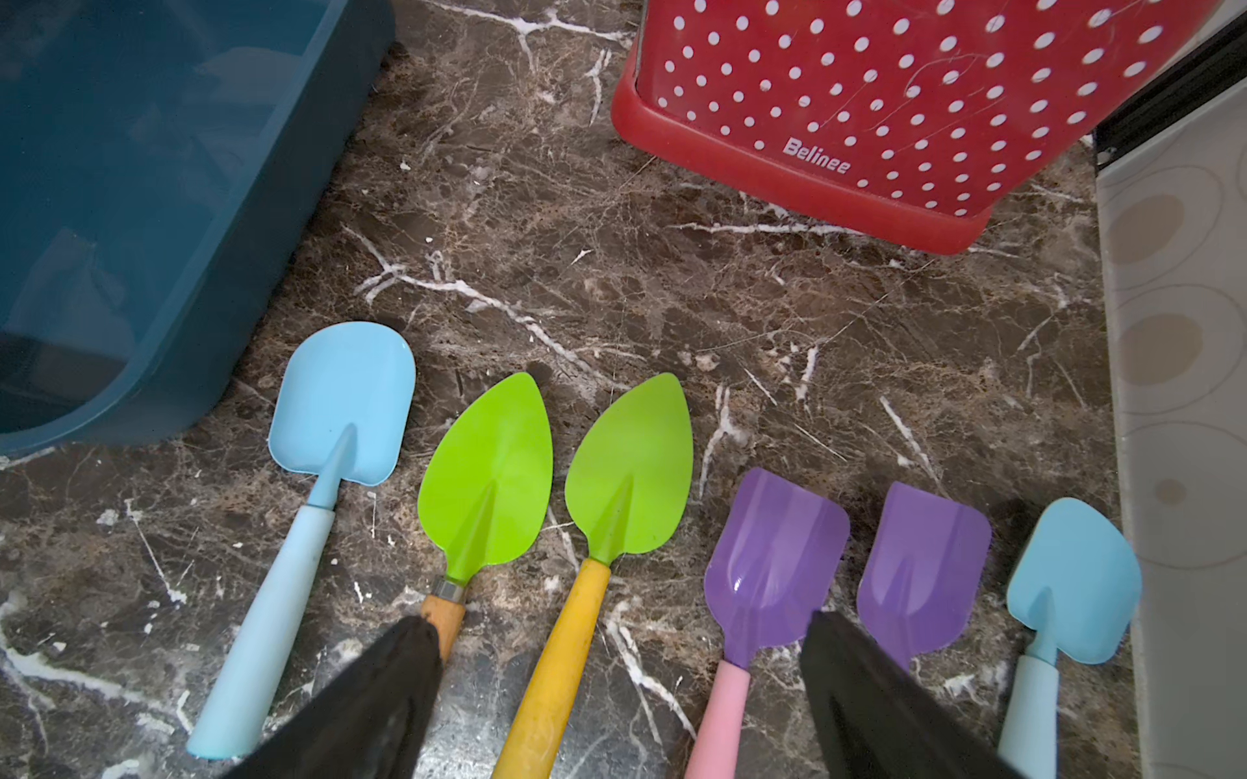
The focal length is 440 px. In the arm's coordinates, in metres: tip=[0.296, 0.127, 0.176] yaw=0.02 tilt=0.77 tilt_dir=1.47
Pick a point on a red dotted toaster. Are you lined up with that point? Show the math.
Red dotted toaster: at (876, 101)
Where the gripper would land if it went straight down: (591, 573)
Error right in the image ≈ 0.147 m
Error up in the image ≈ 0.234 m
Image right, in the arm's axes = (cos(yaw), sin(yaw)) = (cos(0.02), sin(0.02)) = (1.000, 0.020)
Image up, in the arm's axes = (-sin(yaw), cos(yaw)) = (-0.020, 1.000)
Move = error right × image right + error up × image up = 0.147 × (1.000, 0.020) + 0.234 × (-0.020, 1.000) = (0.142, 0.237) m
Goal = tip + move = (0.296, 0.127) + (0.142, 0.237) = (0.438, 0.364) m
Distance to move = √(0.142² + 0.237²) = 0.276 m
Lined up (within 0.02 m)? 0.276 ≥ 0.02, so no
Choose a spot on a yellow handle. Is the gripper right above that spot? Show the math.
Yellow handle: at (562, 669)
Where the gripper would land if it went straight down: (591, 573)
Error right in the image ≈ -0.014 m
Error up in the image ≈ -0.041 m
Image right, in the arm's axes = (cos(yaw), sin(yaw)) = (cos(0.02), sin(0.02)) = (1.000, 0.020)
Image up, in the arm's axes = (-sin(yaw), cos(yaw)) = (-0.020, 1.000)
Move = error right × image right + error up × image up = -0.014 × (1.000, 0.020) + (-0.041) × (-0.020, 1.000) = (-0.013, -0.041) m
Goal = tip + move = (0.296, 0.127) + (-0.013, -0.041) = (0.283, 0.086) m
Distance to move = √((-0.013)² + (-0.041)²) = 0.043 m
Lined up (within 0.02 m)? 0.043 ≥ 0.02, so no
